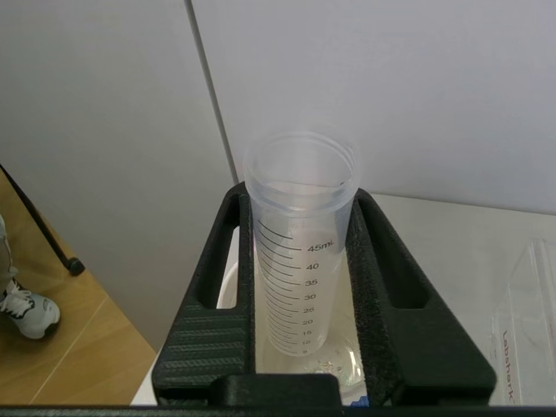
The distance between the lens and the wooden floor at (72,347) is 45.7 inches.
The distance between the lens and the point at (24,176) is 23.2 inches.
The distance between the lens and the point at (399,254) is 3.7 inches.
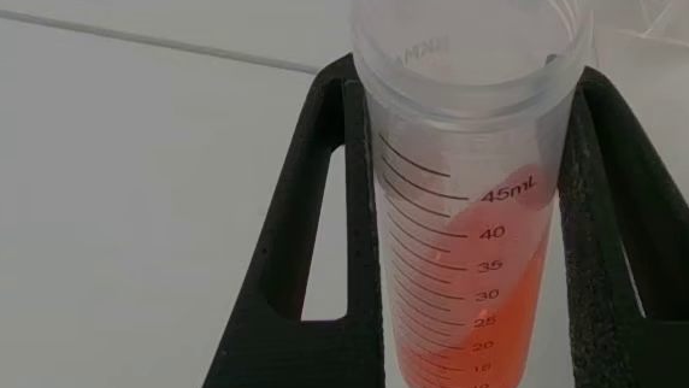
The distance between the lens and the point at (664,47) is 15.6 inches.
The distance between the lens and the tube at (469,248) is 5.0 inches.
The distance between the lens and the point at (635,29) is 13.4 inches.
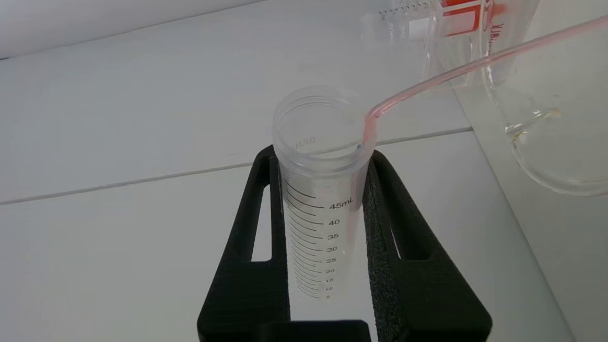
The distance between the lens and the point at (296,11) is 22.0 inches.
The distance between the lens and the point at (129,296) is 14.4 inches.
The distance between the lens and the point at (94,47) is 23.4 inches.
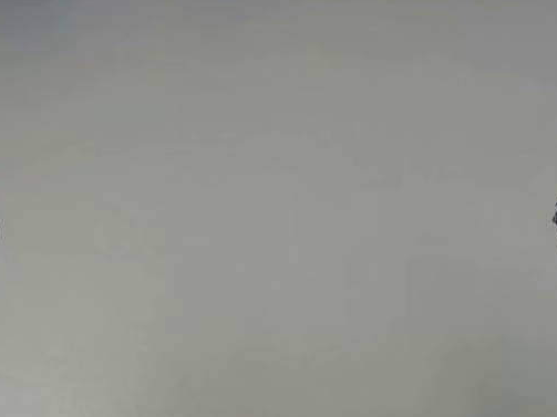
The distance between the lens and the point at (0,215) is 12.3 inches.
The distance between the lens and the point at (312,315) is 10.8 inches.
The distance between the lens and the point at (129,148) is 14.0 inches.
